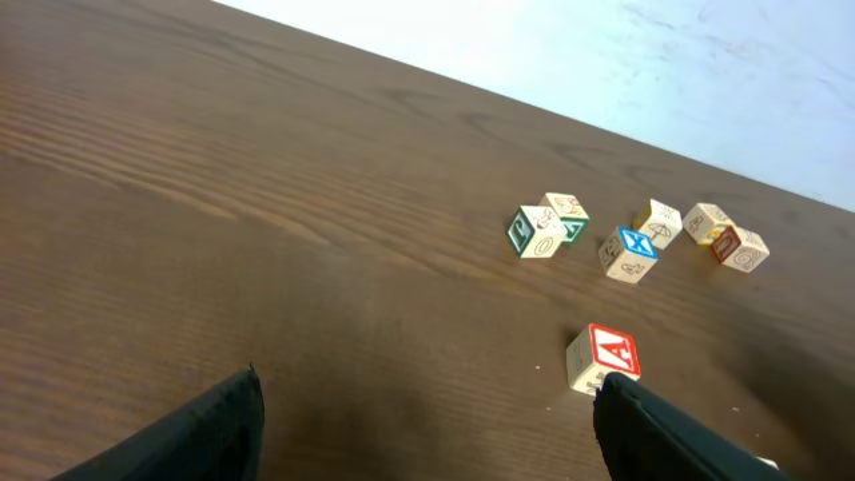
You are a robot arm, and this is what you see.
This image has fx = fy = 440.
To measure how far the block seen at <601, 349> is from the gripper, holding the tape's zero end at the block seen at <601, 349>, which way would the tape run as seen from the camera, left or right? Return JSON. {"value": "left"}
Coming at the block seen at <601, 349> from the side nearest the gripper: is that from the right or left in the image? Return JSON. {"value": "left"}
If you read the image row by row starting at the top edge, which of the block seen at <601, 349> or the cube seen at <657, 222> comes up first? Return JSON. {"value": "the cube"}
